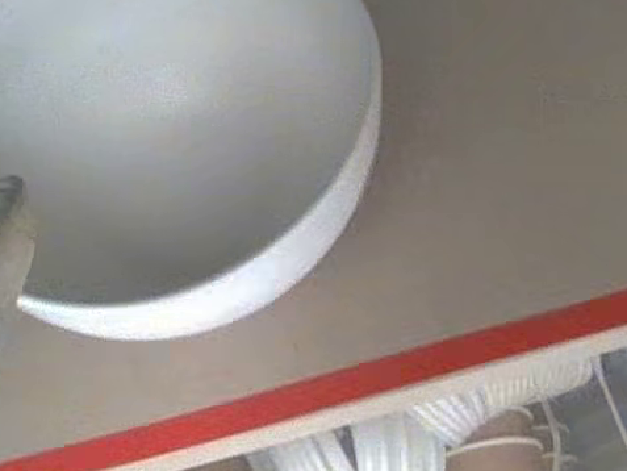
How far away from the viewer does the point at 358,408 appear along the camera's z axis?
0.228 m

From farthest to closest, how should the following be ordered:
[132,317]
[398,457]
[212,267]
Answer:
[398,457] → [212,267] → [132,317]

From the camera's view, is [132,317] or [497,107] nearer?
[132,317]

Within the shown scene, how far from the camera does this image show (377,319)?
0.763 ft

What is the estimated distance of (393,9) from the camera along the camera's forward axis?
26.8 centimetres

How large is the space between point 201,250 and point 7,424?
75 mm

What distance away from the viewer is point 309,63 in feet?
0.731

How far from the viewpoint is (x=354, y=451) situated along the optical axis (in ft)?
1.271

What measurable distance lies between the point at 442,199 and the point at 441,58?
0.046m

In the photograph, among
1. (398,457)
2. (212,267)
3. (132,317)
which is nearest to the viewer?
(132,317)

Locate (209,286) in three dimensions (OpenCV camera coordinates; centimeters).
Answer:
(-2.2, 1.1, 17.6)

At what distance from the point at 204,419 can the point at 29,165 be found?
0.082 meters

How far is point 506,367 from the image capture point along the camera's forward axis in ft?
0.741

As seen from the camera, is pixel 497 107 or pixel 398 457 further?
pixel 398 457

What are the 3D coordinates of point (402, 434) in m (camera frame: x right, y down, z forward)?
(0.040, 0.091, 0.386)

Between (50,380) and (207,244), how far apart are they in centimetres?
6.2

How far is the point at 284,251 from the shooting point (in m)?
0.183

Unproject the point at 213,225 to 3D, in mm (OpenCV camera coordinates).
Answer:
(-27, -3, 228)

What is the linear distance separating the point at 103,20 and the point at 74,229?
0.058 m

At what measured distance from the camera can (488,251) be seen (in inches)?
9.23

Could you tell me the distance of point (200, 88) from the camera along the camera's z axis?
0.793 feet

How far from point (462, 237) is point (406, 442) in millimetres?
175
